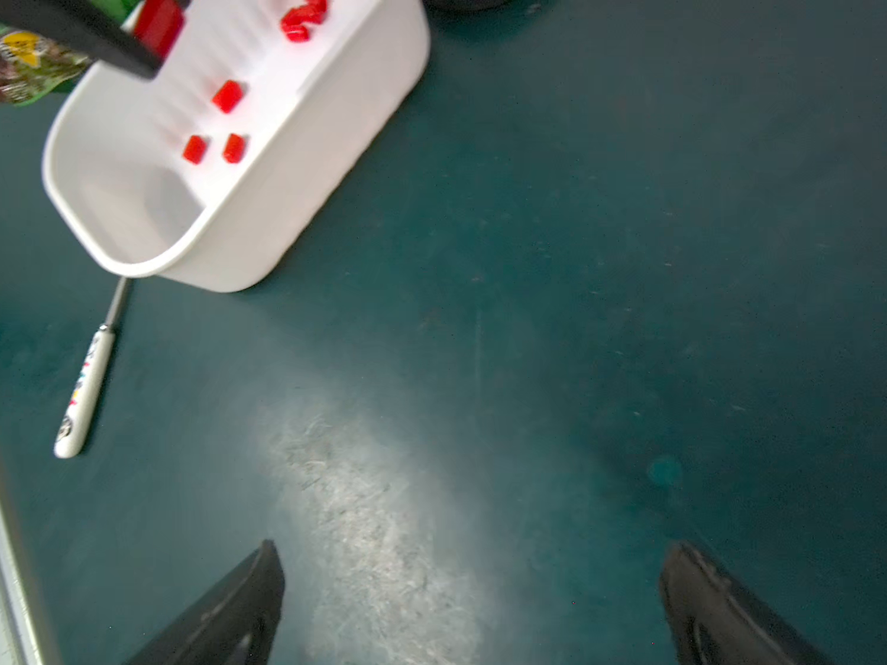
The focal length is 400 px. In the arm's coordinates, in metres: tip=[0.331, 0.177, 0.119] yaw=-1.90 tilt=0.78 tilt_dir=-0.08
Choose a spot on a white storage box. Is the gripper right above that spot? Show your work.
White storage box: pixel (201, 225)
Spot straight below the gripper: (517, 522)
Offset right in the image ≈ -0.150 m
Offset up in the image ≈ 0.135 m
Image right, in the arm's axes = (cos(yaw), sin(yaw)) = (cos(-1.90), sin(-1.90)) = (-0.323, -0.946)
Image up, in the arm's axes = (-sin(yaw), cos(yaw)) = (0.946, -0.323)
Move = offset right × image right + offset up × image up = -0.150 × (-0.323, -0.946) + 0.135 × (0.946, -0.323) = (0.176, 0.098) m
Target = tip + move = (0.331, 0.177) + (0.176, 0.098) = (0.507, 0.275) m
Distance to move = √(0.176² + 0.098²) = 0.201 m
Lined up (within 0.02 m)? 0.201 ≥ 0.02, so no
